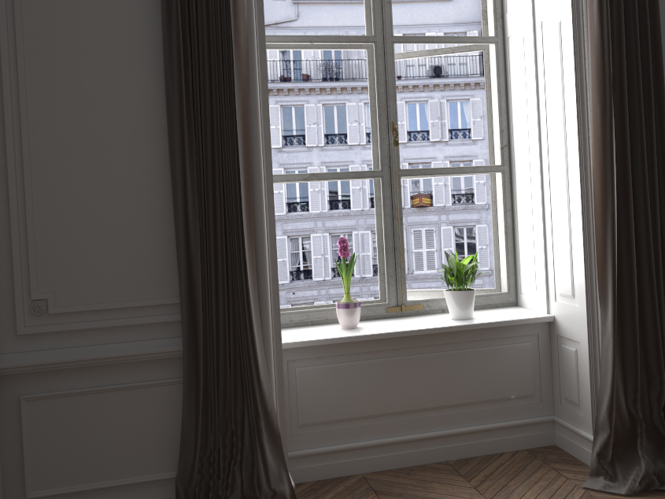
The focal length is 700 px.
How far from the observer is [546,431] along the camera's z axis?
3.71 meters

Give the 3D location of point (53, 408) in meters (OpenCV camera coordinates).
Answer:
(-1.11, 0.63, 2.84)

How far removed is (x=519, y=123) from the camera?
382 centimetres

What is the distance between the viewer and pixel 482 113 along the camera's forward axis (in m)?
6.73

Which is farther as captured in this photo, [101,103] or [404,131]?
[404,131]

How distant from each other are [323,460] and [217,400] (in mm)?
818

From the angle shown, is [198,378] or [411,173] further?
[411,173]

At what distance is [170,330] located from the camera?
115 inches

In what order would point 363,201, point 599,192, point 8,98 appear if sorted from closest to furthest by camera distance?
point 8,98 → point 599,192 → point 363,201

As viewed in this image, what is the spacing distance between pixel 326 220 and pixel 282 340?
3360 millimetres

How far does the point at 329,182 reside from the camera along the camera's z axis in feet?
21.8

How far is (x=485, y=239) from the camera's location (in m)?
6.81

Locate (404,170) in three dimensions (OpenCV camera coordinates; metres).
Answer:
(0.40, -0.44, 3.80)

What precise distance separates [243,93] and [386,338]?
1.43m

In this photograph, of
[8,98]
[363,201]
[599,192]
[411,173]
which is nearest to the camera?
[8,98]

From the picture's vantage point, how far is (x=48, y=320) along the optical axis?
2827mm

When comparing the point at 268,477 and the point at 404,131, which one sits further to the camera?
the point at 404,131

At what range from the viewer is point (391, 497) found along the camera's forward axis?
10.5 ft

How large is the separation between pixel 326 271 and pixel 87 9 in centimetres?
420

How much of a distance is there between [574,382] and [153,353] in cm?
205

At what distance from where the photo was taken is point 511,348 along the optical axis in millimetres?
3654

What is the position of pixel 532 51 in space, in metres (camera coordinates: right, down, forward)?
(1.06, -1.05, 3.61)

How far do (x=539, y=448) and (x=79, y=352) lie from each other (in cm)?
235
